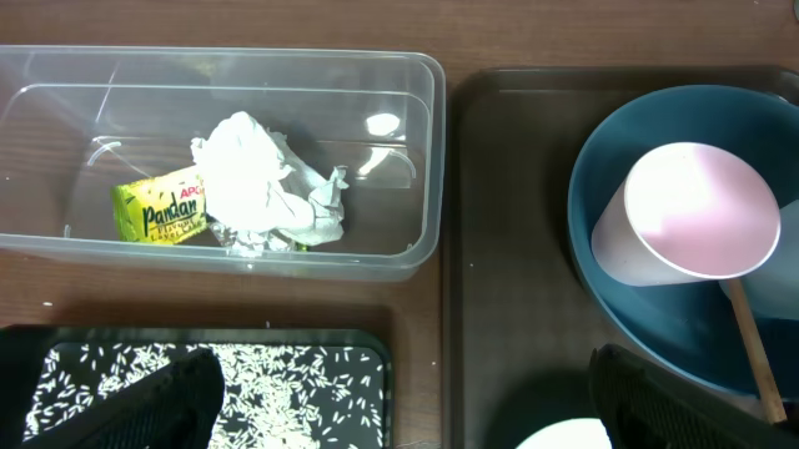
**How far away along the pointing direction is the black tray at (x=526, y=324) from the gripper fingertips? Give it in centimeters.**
Moving straight along its axis, the tool tip reaches the level of the black tray at (x=526, y=324) after 15.1 cm.

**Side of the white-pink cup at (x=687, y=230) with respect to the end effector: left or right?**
The lateral correction needed for the white-pink cup at (x=687, y=230) is to the right.

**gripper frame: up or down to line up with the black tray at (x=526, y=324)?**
To aim directly at the black tray at (x=526, y=324), the end effector must shift, in its own frame, down.

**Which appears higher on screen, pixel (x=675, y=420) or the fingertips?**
In the shot, the fingertips appear higher than pixel (x=675, y=420).

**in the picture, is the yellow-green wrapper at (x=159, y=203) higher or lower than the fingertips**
In the picture, the yellow-green wrapper at (x=159, y=203) appears higher than the fingertips.

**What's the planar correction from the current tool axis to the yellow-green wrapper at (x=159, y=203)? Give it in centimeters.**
The alignment correction needed for the yellow-green wrapper at (x=159, y=203) in gripper coordinates is 18.6 cm left and 4.9 cm down.

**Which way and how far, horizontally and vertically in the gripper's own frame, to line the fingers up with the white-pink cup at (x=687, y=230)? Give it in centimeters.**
In the gripper's frame, pointing the fingers straight at the white-pink cup at (x=687, y=230) calls for a shift of 16.3 cm right and 3.2 cm down.

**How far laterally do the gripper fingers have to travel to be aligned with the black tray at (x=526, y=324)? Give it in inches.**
Seen from the wrist camera, the black tray at (x=526, y=324) is offset from the fingertips by 3.4 in right.

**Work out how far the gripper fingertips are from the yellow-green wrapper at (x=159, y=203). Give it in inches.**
Right now, the yellow-green wrapper at (x=159, y=203) is 11.3 in from the gripper tips.

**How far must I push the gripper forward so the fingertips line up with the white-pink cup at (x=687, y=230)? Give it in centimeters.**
For the fingertips to be even with the white-pink cup at (x=687, y=230), the arm must advance 13.5 cm.

